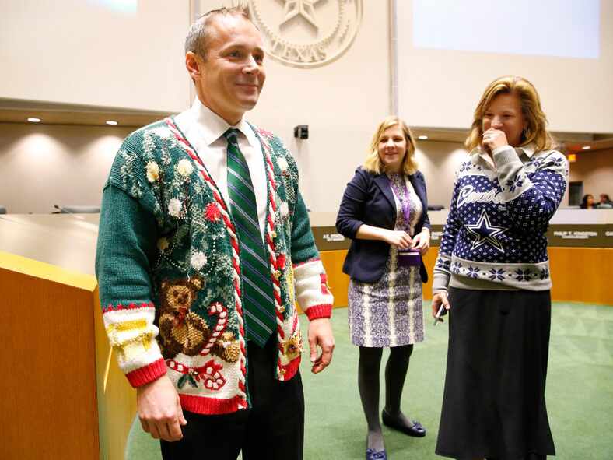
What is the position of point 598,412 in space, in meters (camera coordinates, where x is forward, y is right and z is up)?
(2.66, 1.62, -1.01)

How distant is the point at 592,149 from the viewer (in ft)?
37.0

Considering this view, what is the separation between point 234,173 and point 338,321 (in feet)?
13.6

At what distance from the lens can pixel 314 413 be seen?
2.70 meters

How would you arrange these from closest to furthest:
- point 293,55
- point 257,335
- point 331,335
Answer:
point 257,335, point 331,335, point 293,55

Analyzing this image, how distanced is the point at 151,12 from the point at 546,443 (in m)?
6.44

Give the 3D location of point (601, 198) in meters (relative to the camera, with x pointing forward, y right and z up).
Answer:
(11.21, 6.90, 0.73)

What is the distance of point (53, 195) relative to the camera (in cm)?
743

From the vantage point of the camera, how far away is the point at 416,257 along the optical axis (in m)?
2.21

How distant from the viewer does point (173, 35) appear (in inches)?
249

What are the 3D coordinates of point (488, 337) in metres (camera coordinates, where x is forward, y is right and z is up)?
(1.58, 0.60, -0.35)

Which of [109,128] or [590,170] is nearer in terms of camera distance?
[109,128]

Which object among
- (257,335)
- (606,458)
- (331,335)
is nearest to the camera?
(257,335)

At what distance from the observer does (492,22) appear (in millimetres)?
7672

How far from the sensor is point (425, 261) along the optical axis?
5.88 m

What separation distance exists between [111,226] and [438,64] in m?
7.36

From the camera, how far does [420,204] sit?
2.30 meters

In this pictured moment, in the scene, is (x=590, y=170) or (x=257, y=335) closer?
(x=257, y=335)

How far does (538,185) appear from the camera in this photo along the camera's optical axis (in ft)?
4.80

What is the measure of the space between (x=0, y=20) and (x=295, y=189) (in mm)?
6108

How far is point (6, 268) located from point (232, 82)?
0.68 m

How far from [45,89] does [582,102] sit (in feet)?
27.2

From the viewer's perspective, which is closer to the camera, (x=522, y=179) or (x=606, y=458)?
(x=522, y=179)
